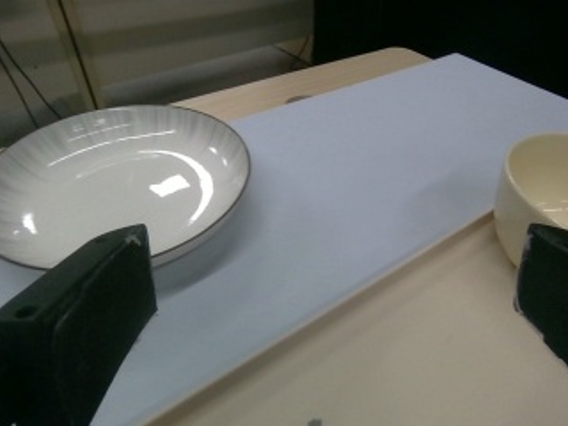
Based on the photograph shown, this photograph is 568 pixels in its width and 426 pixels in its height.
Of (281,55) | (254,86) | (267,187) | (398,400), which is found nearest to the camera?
(398,400)

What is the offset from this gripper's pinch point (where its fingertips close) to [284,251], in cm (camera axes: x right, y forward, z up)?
(-1.3, 14.6, -1.9)

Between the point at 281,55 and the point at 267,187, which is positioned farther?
the point at 281,55

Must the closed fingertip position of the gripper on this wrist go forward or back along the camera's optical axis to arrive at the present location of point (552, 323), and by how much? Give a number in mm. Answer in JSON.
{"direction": "back", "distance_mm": 35}

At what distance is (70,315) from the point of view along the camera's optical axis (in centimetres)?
6.1

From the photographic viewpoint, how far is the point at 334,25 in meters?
1.213

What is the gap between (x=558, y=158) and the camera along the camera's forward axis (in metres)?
0.259

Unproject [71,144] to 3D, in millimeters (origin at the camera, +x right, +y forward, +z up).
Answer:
(-170, 310, 55)

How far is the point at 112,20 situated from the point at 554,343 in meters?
1.453

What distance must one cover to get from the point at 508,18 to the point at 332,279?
820 millimetres

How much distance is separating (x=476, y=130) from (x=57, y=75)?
4.197ft

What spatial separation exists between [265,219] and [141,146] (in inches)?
5.03

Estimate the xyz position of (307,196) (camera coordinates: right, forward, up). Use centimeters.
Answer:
(1.9, 29.9, 1.3)

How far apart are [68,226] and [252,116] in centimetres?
19.7

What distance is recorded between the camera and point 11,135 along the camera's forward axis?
1458 mm

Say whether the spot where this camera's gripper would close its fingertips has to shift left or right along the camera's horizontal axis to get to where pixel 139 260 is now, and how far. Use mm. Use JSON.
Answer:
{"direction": "left", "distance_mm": 44}

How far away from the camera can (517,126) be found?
0.391m

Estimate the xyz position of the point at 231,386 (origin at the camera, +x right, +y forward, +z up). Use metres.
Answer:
(-0.025, 0.185, -0.083)

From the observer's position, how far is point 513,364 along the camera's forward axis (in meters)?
0.201

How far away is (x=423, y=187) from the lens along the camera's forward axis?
0.313m

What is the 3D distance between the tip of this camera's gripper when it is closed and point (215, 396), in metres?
0.115

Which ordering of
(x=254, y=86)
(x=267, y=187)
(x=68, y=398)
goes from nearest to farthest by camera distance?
1. (x=68, y=398)
2. (x=267, y=187)
3. (x=254, y=86)

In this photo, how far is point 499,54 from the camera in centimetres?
81.6

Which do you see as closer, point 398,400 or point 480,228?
point 398,400

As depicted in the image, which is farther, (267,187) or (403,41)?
(403,41)

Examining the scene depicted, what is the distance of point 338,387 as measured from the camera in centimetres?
18.9

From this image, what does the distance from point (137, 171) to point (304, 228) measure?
14.1 cm
